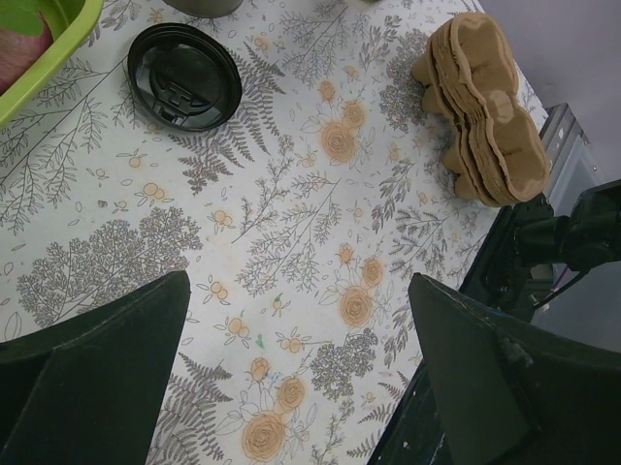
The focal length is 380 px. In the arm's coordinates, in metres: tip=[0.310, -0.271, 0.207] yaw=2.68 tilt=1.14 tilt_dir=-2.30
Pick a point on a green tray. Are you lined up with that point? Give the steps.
Green tray: pixel (81, 18)
Spot straight below the gripper: (187, 295)
Offset right in the image ≈ -0.092 m
Offset up in the image ≈ 0.153 m
Image right, in the arm's axes = (cos(yaw), sin(yaw)) = (cos(2.68), sin(2.68)) = (-0.895, 0.445)
Image up, in the arm's axes = (-sin(yaw), cos(yaw)) = (-0.445, -0.895)
Move = offset right × image right + offset up × image up = -0.092 × (-0.895, 0.445) + 0.153 × (-0.445, -0.895) = (0.014, -0.178) m
Goal = tip + move = (0.310, -0.271) + (0.014, -0.178) = (0.324, -0.449) m
Length of the move = √(0.014² + (-0.178)²) = 0.179 m
Lined up (within 0.02 m)? 0.179 ≥ 0.02, so no
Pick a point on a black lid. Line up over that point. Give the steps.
Black lid: pixel (184, 77)
Spot straight below the gripper: (187, 295)
Offset right in the image ≈ -0.018 m
Offset up in the image ≈ 0.182 m
Image right, in the arm's axes = (cos(yaw), sin(yaw)) = (cos(2.68), sin(2.68)) = (-0.895, 0.445)
Image up, in the arm's axes = (-sin(yaw), cos(yaw)) = (-0.445, -0.895)
Move = offset right × image right + offset up × image up = -0.018 × (-0.895, 0.445) + 0.182 × (-0.445, -0.895) = (-0.065, -0.171) m
Goal = tip + move = (0.310, -0.271) + (-0.065, -0.171) = (0.245, -0.442) m
Length of the move = √((-0.065)² + (-0.171)²) = 0.183 m
Lined up to begin with (within 0.02 m)? 0.183 ≥ 0.02, so no
